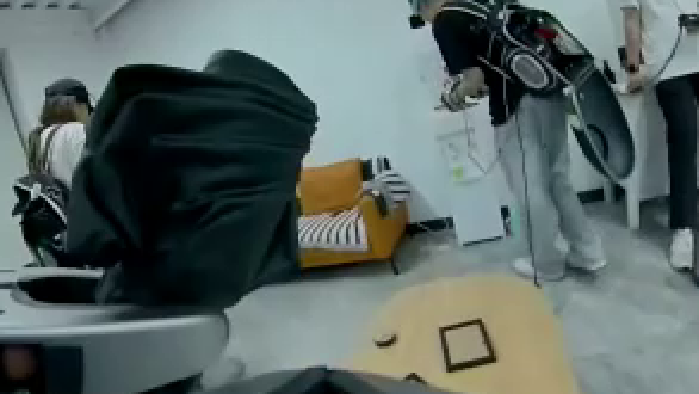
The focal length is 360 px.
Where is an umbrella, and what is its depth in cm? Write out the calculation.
Pixel: (201, 185)
Opposite edges: (81, 162), (293, 194)
Apparent size = √((293 − 81)² + (194 − 162)²) = 214 px
Real size ≈ 9.7 cm
Distance = focal length × real size / apparent size = 360 × 9.7 / 214 = 16.3 cm
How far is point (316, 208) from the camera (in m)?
2.564
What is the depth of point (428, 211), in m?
2.501
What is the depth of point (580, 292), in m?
1.375
